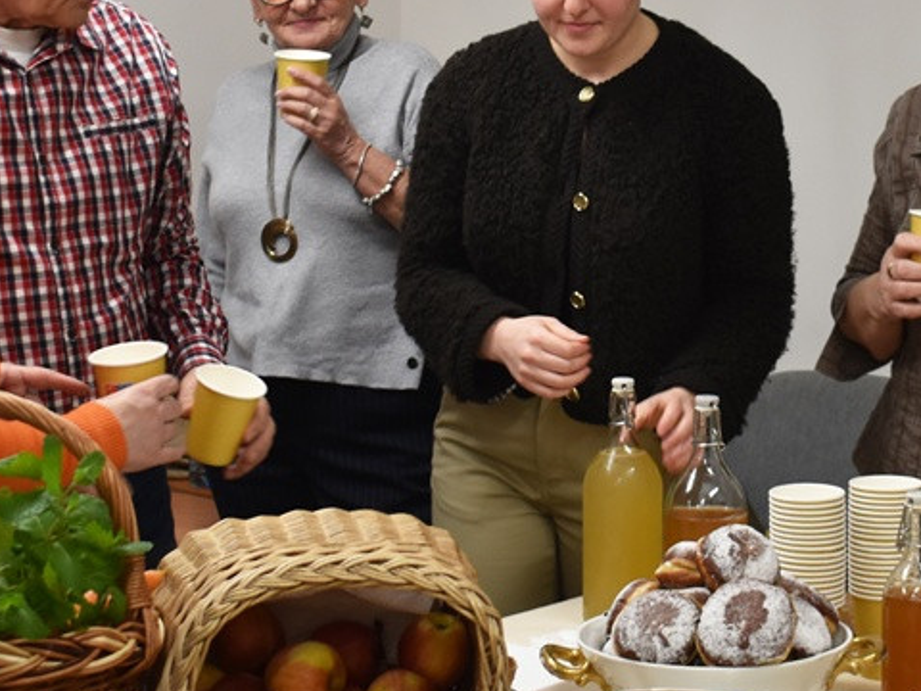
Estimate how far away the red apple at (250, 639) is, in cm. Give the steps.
Edges: (212, 640), (284, 640)
Actual span ≈ 5.8 cm
Span in pixels = 284 - 212 = 72 px
Focal length ≈ 1880 px
Distance from the camera = focal length · actual span / span in pixels = 1880 · 5.8 / 72 = 151.4 cm
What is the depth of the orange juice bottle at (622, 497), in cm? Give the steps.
Edges: (615, 378), (607, 611)
Actual span ≈ 25.4 cm
Span in pixels = √((615 - 607)² + (611 - 378)²) = 233 px
Distance from the camera = focal length · actual span / span in pixels = 1880 · 25.4 / 233 = 204.9 cm
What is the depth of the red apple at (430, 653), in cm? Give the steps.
Edges: (406, 628), (469, 665)
Actual span ≈ 6.1 cm
Span in pixels = √((469 - 406)² + (665 - 628)²) = 73 px
Distance from the camera = focal length · actual span / span in pixels = 1880 · 6.1 / 73 = 157.1 cm
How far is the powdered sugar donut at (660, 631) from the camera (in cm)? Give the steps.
Edges: (610, 626), (697, 626)
Actual span ≈ 7.4 cm
Span in pixels = 697 - 610 = 87 px
Distance from the camera = focal length · actual span / span in pixels = 1880 · 7.4 / 87 = 159.9 cm
